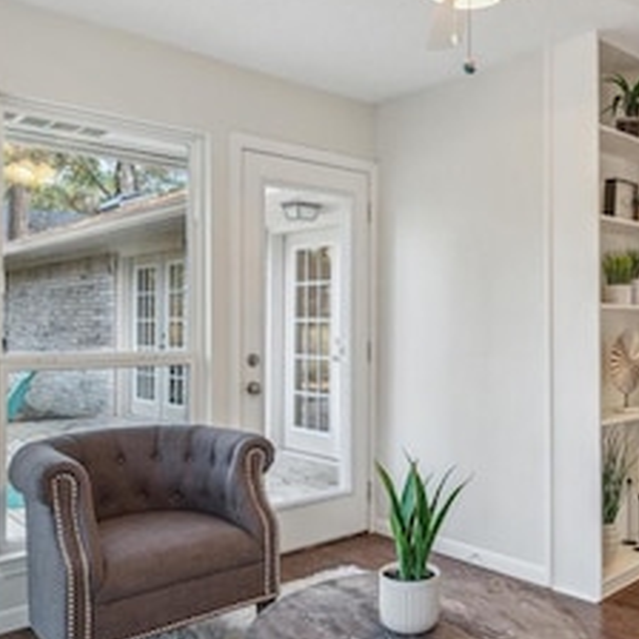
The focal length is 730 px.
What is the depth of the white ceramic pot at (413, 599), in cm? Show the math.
Opposite edges: (394, 562), (394, 633)
True span ≈ 18.1 cm
Span in pixels = 633 - 562 = 71 px
Distance from the camera = focal length * true span / span in pixels = 730 * 18.1 / 71 = 186.1 cm
